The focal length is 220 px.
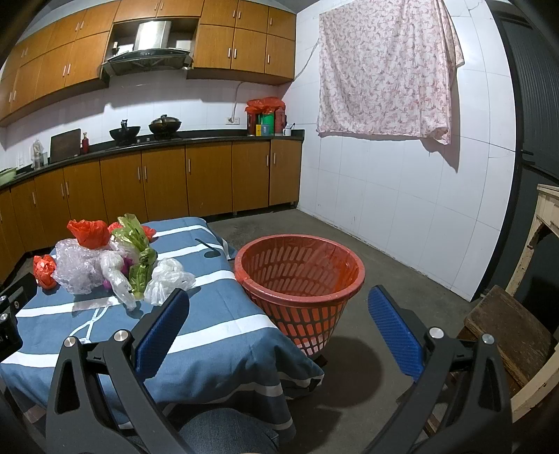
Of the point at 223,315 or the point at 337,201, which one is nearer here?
the point at 223,315

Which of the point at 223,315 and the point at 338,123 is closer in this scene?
the point at 223,315

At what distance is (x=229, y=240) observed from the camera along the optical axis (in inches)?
63.18

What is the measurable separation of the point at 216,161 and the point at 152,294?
63.66 inches

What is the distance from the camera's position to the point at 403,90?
3.295ft

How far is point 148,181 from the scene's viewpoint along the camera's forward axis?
1466 millimetres

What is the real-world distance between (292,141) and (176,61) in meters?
1.44

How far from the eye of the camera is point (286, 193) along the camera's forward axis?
7.175ft

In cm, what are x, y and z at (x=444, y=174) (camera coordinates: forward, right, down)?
(95.5, 96.0, -30.5)

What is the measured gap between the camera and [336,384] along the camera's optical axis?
0.57 m

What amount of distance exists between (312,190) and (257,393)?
76.87 inches

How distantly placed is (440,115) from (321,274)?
110.2 centimetres

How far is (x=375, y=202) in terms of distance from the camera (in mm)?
1465

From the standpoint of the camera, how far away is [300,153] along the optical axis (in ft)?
6.88

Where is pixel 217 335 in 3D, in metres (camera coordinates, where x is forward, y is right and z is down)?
(0.251, -0.081, 0.143)

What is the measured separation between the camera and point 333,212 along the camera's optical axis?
6.148 feet

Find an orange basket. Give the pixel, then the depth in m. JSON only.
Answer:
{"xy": [300, 276], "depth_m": 0.590}

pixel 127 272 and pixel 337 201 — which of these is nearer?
pixel 127 272
